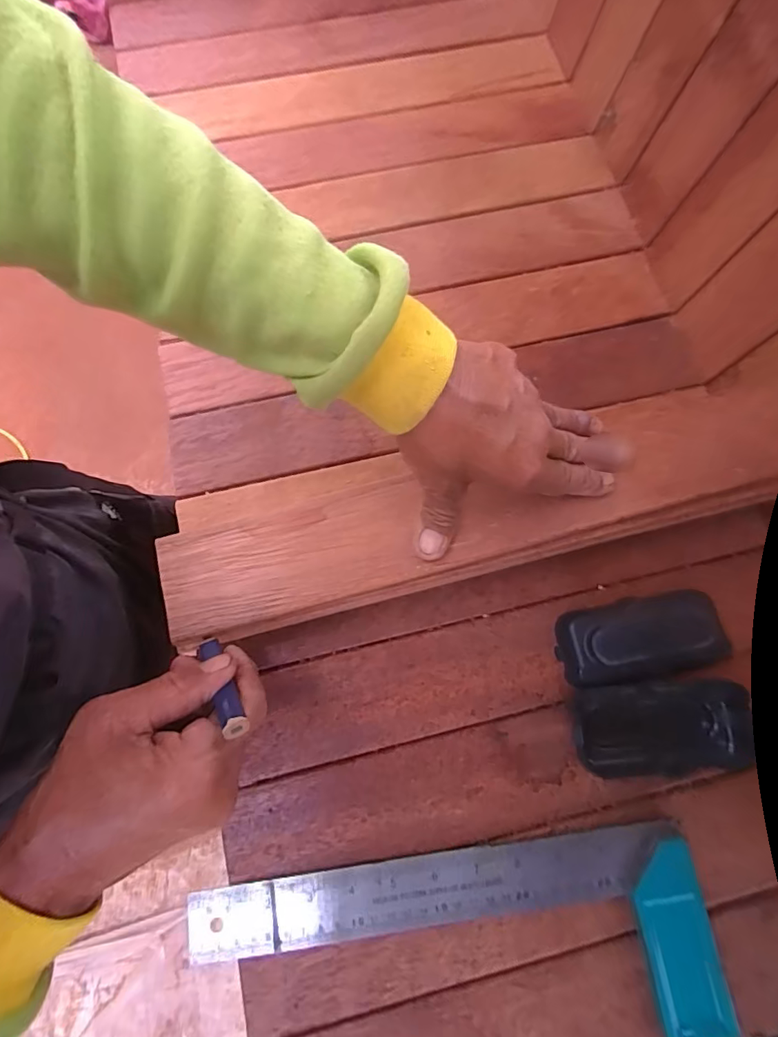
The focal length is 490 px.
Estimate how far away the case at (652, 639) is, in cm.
32.5
